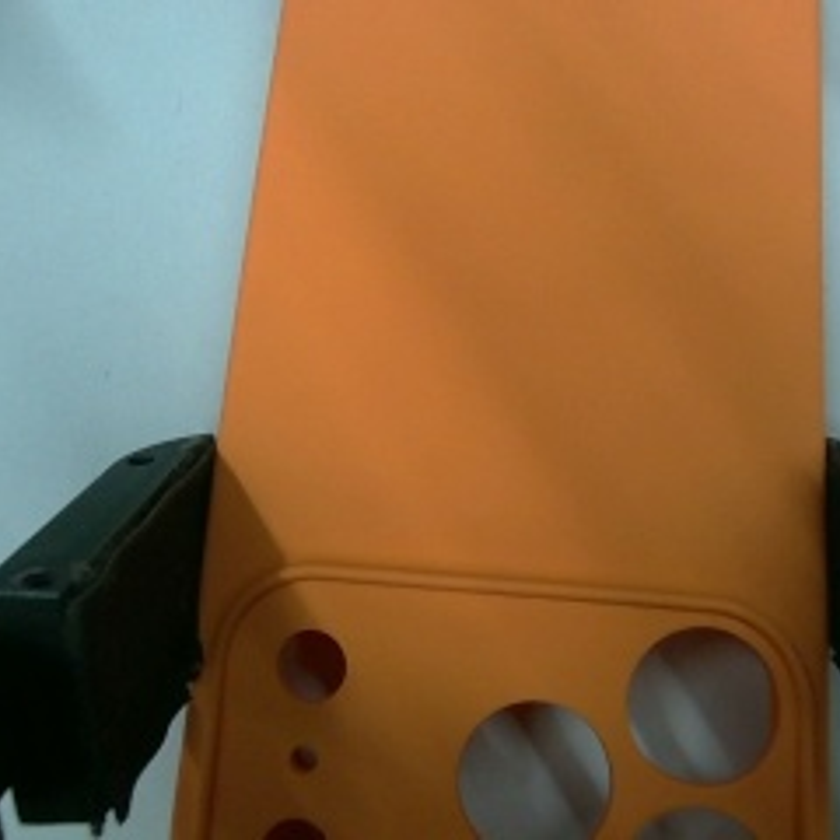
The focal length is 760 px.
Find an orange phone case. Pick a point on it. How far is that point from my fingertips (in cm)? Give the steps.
Where the fingertips would meet: pixel (492, 464), depth ≈ 11.2 cm
Orange phone case: pixel (512, 586), depth ≈ 7.9 cm
Forward = object depth - fingertip depth = 7.9 - 11.2 = -3.3 cm
Right of the fingertips ≈ 0.0 cm
Down from the fingertips ≈ 1.1 cm
Straight-line distance = √(forward² + right² + down²) = √((-3.3)² + 0.0² + 1.1²) = 3.5 cm
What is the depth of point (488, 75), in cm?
9.4
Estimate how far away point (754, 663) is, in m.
0.084
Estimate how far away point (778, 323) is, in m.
0.086
